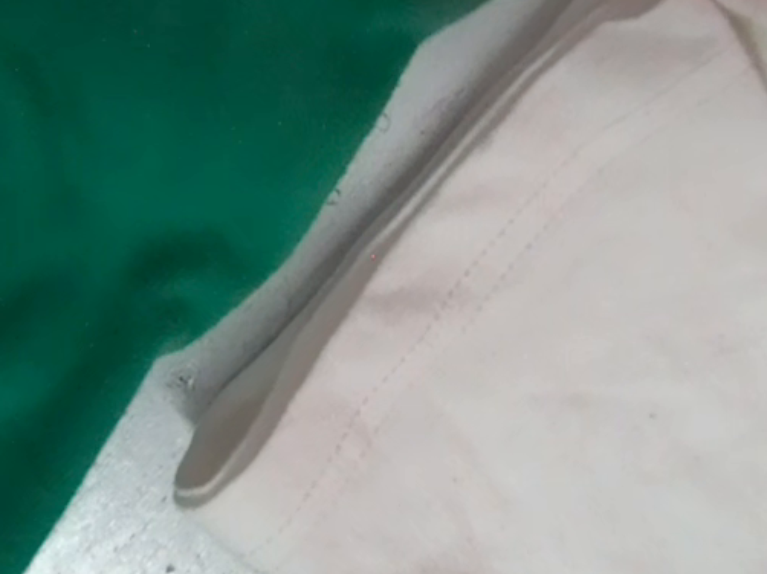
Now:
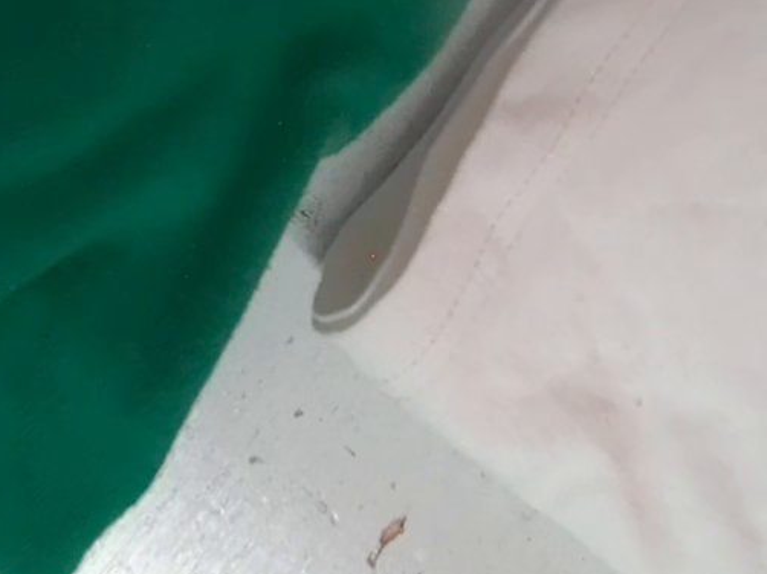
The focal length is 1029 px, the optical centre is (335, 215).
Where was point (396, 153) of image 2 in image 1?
[272, 329]
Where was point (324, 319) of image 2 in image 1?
[183, 493]
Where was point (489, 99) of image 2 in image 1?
[361, 288]
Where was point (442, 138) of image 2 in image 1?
[315, 320]
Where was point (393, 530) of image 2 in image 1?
out of view
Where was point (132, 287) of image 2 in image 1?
out of view
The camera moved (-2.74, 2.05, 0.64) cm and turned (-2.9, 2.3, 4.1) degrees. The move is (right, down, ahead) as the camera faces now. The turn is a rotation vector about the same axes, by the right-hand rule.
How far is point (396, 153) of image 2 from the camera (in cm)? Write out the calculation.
Match in image 1: (272, 329)
Lens distortion: small
With the camera's turn undone = (272, 329) rotated by (2.9, -2.3, -4.1) degrees = (237, 283)
Shift in x = 237 - 396 = -159 px
Pixels from centre = 237 - 335 = -98 px
Depth = (focal length * move right - pixels from centre * move ahead) / shift = (1029 * (-2.74) - (-98) * 0.64) / (-159) = (-2819.46 - (-62.72)) / (-159) = -2756.74 / (-159) = 17.3 cm
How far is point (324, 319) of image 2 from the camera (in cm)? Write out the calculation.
Match in image 1: (183, 493)
Lens distortion: small, but non-square pixels can throw off triangulation
Depth by eye: about 16.5 cm
